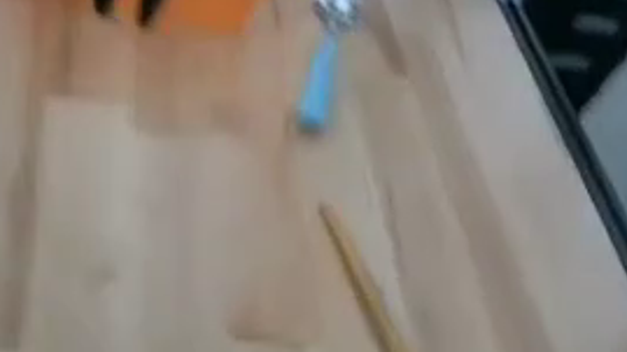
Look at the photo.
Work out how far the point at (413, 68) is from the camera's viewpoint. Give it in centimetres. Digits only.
51.2
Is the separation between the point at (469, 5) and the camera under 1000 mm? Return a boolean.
true
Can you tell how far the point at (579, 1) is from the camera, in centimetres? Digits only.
74.6
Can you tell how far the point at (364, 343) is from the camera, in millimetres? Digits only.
346
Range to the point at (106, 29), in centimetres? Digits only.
44.2
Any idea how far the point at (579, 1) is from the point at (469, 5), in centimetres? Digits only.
20.5
